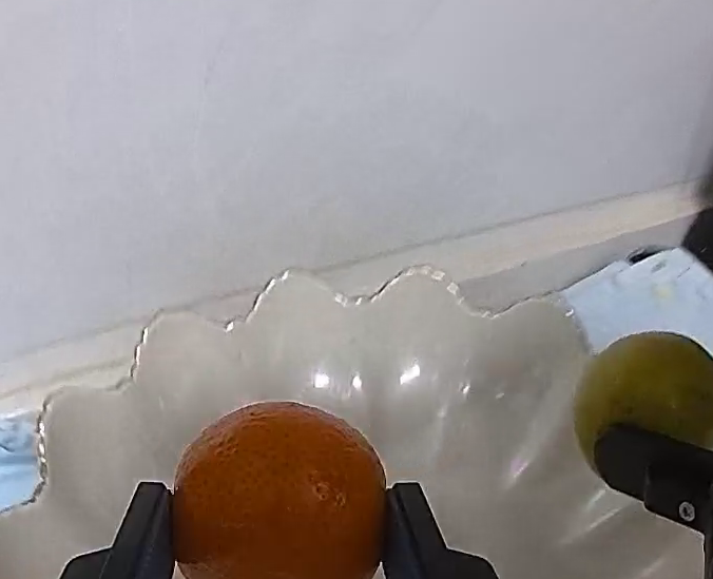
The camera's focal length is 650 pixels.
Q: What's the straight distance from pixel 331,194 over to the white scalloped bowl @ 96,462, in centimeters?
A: 15.8cm
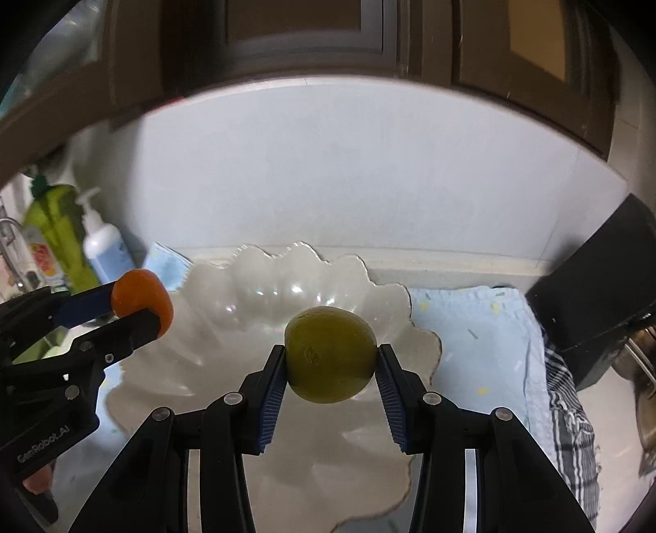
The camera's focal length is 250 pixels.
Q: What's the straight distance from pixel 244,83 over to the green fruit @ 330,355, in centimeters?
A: 25.7cm
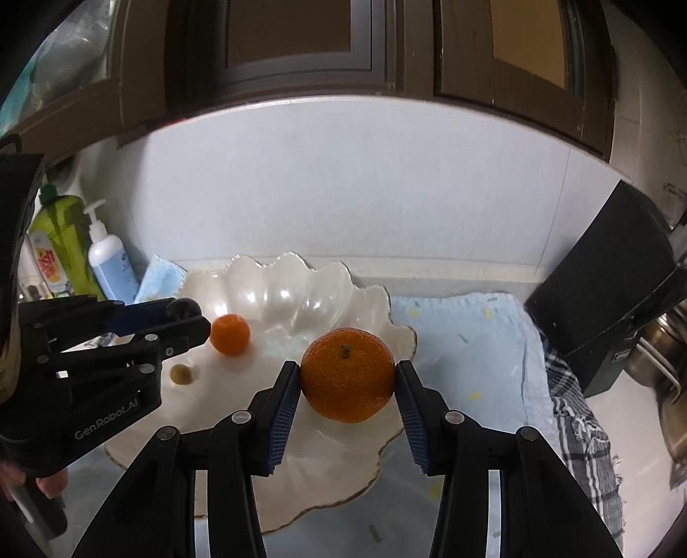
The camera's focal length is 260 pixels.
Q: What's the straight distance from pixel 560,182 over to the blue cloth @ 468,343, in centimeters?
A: 24.8cm
